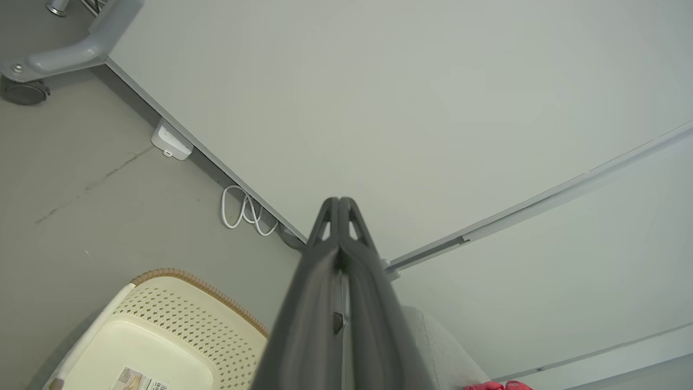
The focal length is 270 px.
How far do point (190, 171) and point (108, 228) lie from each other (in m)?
0.260

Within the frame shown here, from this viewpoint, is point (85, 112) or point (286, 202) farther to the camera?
point (286, 202)

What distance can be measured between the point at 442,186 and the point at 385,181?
16.2 cm

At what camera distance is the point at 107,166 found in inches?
20.88

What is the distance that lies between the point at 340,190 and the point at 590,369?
4.911 feet

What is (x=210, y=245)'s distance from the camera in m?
0.647

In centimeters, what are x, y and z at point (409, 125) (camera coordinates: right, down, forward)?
(15.8, -14.8, 64.2)

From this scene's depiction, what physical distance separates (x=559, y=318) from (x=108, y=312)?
1492 millimetres

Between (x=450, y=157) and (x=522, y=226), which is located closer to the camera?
(x=450, y=157)

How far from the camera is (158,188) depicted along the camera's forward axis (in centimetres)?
60.6

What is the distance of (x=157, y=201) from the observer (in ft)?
1.927

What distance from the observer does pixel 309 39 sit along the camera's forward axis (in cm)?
54.3

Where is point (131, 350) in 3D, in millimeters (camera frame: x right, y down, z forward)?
(-342, 264, 409)

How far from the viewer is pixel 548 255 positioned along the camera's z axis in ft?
2.900

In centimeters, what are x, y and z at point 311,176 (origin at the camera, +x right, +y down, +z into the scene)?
(-9.2, -2.8, 72.9)

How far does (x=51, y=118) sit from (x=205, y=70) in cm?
30.3

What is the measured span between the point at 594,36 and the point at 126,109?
1.069 metres

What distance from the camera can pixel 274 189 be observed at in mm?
755

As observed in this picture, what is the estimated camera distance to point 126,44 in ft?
1.803

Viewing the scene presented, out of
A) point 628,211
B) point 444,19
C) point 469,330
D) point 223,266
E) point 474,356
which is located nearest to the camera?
point 444,19

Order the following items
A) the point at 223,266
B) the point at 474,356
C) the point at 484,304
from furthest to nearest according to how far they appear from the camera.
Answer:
the point at 474,356 → the point at 484,304 → the point at 223,266

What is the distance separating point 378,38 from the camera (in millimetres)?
538

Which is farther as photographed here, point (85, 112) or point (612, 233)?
point (612, 233)
